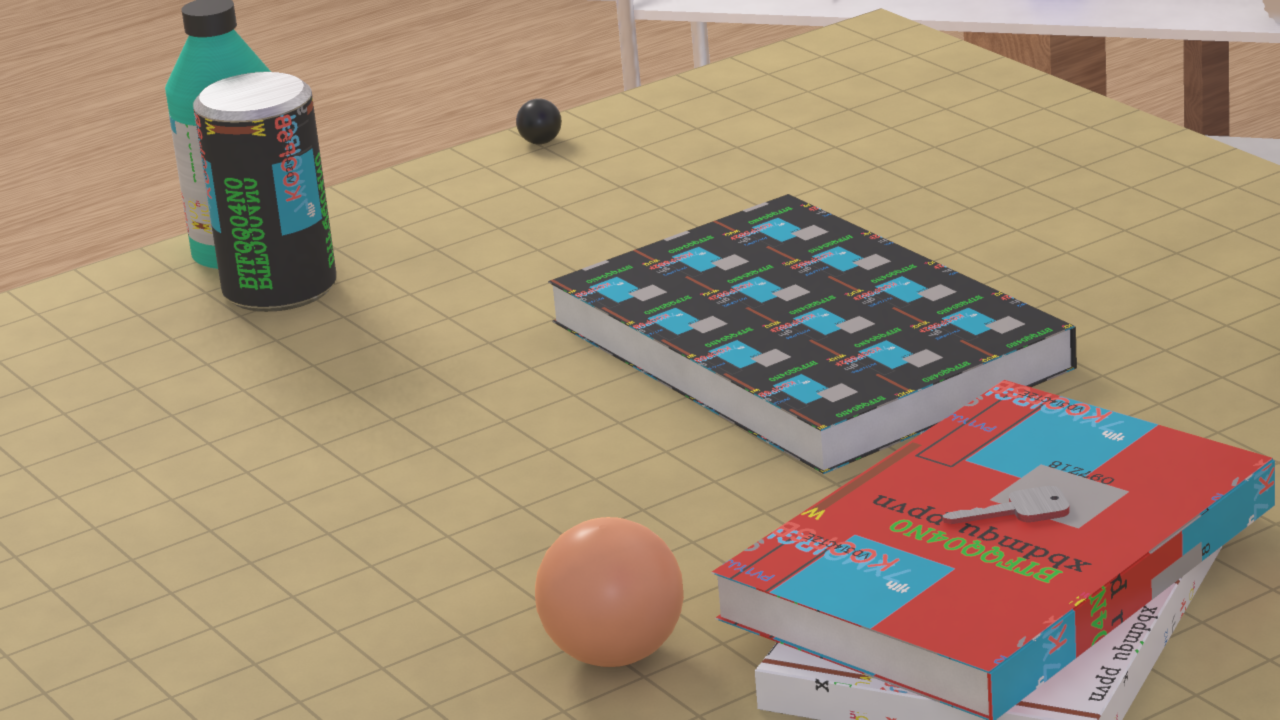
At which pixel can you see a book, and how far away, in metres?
(1001, 574), 1.426 metres

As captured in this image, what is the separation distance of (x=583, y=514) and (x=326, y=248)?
0.32m

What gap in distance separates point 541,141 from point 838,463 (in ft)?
1.55

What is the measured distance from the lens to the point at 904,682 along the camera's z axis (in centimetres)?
139.5

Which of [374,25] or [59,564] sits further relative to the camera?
[374,25]

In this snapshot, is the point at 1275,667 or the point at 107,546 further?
the point at 107,546

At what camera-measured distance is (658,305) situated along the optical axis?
5.745ft

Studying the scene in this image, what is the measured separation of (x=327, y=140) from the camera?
15.173ft

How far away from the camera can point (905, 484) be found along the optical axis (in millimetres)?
1506

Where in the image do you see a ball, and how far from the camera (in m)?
[538, 121], 2.018 m

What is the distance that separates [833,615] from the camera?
55.36 inches

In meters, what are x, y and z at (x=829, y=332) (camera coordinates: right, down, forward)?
(0.099, -0.014, 1.704)

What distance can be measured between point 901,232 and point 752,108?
0.729 feet

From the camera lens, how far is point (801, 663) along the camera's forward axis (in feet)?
4.66

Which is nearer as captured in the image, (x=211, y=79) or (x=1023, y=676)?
(x=1023, y=676)

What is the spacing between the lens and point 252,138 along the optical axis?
70.66 inches

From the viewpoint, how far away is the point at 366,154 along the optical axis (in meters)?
4.57

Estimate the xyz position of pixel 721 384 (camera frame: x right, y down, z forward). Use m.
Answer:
(0.042, 0.013, 1.675)

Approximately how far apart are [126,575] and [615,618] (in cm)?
28.2
